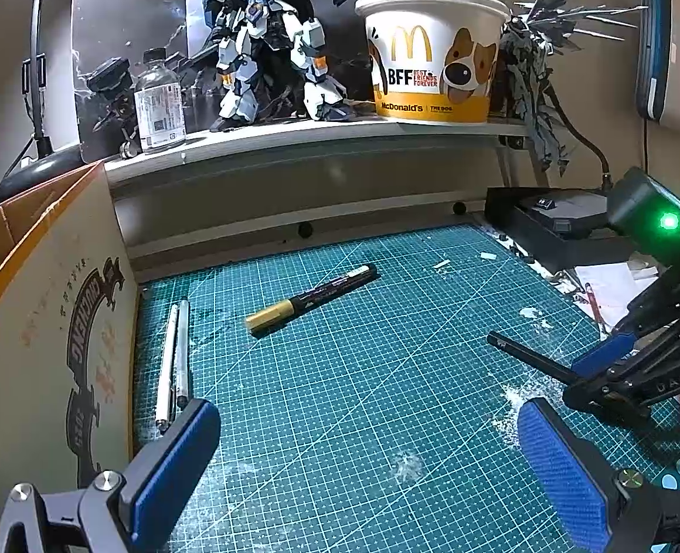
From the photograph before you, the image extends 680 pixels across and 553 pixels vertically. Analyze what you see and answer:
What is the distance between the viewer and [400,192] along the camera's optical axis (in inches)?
19.40

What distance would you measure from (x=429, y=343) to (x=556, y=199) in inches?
12.23

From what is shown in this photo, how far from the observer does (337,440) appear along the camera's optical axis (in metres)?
0.213

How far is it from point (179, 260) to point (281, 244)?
13.4 centimetres

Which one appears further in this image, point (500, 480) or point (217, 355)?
point (217, 355)

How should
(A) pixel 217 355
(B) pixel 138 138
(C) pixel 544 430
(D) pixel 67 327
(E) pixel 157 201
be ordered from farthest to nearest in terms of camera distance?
(E) pixel 157 201 → (B) pixel 138 138 → (A) pixel 217 355 → (D) pixel 67 327 → (C) pixel 544 430

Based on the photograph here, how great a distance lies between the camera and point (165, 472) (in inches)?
2.84

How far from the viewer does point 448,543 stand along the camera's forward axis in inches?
5.77

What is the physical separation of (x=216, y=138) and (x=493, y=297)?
333 mm

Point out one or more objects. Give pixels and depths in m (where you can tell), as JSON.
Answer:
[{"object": "shelf", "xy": [312, 142]}, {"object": "gold-capped black marker", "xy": [312, 297], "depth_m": 0.332}, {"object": "cardboard box", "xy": [19, 329]}]

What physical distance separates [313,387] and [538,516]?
0.574ft

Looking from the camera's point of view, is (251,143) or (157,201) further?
(157,201)

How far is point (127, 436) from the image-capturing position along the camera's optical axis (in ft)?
0.656

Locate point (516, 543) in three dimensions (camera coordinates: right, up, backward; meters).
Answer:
(0.093, -0.143, -0.138)

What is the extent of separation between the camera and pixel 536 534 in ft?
0.457

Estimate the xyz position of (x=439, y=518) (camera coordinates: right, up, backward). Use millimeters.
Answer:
(52, -132, -160)

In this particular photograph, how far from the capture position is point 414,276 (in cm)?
37.0

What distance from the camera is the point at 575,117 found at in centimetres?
59.8
